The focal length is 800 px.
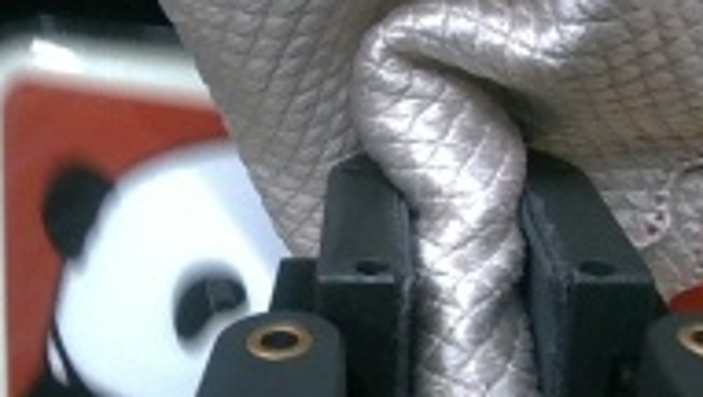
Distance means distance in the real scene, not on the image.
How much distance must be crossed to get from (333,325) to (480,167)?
2.6 centimetres

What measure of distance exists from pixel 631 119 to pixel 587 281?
0.025 m

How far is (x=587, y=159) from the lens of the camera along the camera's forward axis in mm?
96

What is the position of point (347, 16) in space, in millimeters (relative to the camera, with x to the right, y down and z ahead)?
(0, -20, 87)

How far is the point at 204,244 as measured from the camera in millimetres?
148

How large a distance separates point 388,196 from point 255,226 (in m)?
0.060

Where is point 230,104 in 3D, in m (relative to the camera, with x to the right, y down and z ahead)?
(-0.014, -0.011, 0.096)

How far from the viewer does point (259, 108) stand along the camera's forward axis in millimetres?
95

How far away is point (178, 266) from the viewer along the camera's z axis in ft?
0.496

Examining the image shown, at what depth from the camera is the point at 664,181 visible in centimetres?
9.5

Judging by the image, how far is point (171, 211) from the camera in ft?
0.488

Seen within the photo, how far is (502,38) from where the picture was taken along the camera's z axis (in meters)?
0.084

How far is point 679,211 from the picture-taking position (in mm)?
95

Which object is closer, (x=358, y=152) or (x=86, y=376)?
(x=358, y=152)

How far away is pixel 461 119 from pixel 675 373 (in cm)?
3.6

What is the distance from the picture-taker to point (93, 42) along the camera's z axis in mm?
146

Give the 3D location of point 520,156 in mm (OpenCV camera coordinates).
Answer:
(20, -5, 92)

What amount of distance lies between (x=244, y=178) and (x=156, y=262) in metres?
0.025

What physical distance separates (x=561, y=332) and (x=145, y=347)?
0.337 ft

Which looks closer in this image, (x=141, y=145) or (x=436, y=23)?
(x=436, y=23)
